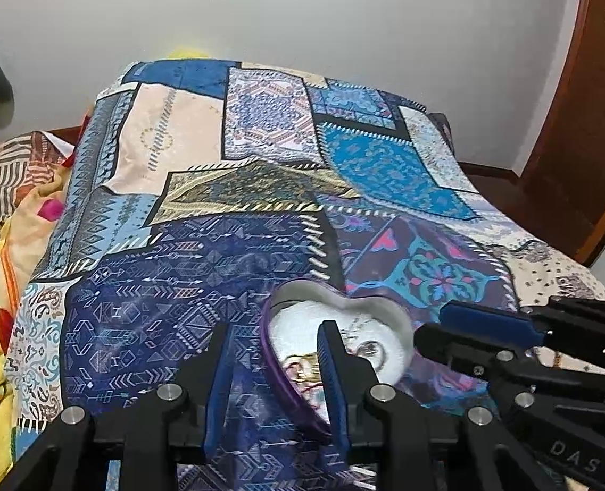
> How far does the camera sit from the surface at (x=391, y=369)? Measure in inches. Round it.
Approximately 7 inches.
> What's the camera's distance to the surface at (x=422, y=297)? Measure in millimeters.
Approximately 250 millimeters.
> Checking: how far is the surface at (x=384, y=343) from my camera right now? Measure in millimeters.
Approximately 200 millimeters.
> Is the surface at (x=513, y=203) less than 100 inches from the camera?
Yes.
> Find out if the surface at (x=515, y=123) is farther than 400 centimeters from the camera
No.
